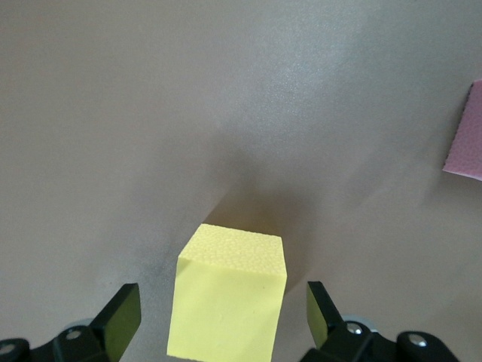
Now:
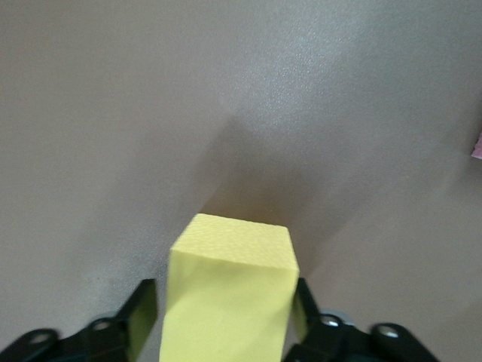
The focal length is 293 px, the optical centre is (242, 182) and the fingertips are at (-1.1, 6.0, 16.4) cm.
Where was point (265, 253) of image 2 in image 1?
[259, 261]
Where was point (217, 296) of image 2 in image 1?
[215, 297]
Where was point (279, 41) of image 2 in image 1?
[268, 71]
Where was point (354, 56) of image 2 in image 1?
[334, 83]
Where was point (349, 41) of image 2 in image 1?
[329, 70]
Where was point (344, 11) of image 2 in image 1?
[324, 45]
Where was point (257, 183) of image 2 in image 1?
[253, 197]
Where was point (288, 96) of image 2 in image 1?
[276, 120]
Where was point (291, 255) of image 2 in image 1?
[282, 262]
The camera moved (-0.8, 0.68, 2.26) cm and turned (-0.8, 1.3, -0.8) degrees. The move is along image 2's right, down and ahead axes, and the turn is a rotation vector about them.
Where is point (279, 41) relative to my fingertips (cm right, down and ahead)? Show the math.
Match in image 1: (268, 71)
Lens distortion: small
Corrected for the turn = (268, 71) rotated by (0.8, -1.3, 0.8) degrees = (263, 67)
Shift in y = 67 - 41 = 26 px
Pixels from centre = 67 - 182 = -115 px
Depth = (focal length · move down - pixels from centre · move ahead) / shift = (293 · 0.68 - (-115) · 2.26) / 26 = (199.24 - (-259.9)) / 26 = 459.14 / 26 = 17.7 cm
Right of the camera = (x - centre x) · depth / focal length = (279 - 242) · 17.7 / 293 = 2.2 cm
Down from the camera = (y - centre y) · depth / focal length = (41 - 182) · 17.7 / 293 = -8.5 cm
Offset = (right, down, depth) - fingertips = (2.2, -8.5, 17.7) - (-1.1, 6.0, 16.4) = (3.3, -14.5, 1.3) cm
Between the fingers? no
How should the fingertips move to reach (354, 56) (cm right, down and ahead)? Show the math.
Match in image 1: (334, 83)
Lens distortion: small
Corrected for the turn = (334, 83) rotated by (0.8, -1.3, 0.8) degrees = (329, 80)
Shift in x = 329 - 354 = -25 px
Pixels from centre = 329 - 242 = 87 px
Depth = (focal length · move right - pixels from centre · move ahead) / shift = (293 · (-0.8) - 87 · 2.26) / (-25) = (-234.4 - 196.62) / (-25) = -431.02 / (-25) = 17.2 cm
Right of the camera = (x - centre x) · depth / focal length = (354 - 242) · 17.2 / 293 = 6.6 cm
Down from the camera = (y - centre y) · depth / focal length = (56 - 182) · 17.2 / 293 = -7.4 cm
Offset = (right, down, depth) - fingertips = (6.6, -7.4, 17.2) - (-1.1, 6.0, 16.4) = (7.7, -13.4, 0.8) cm
Between the fingers? no
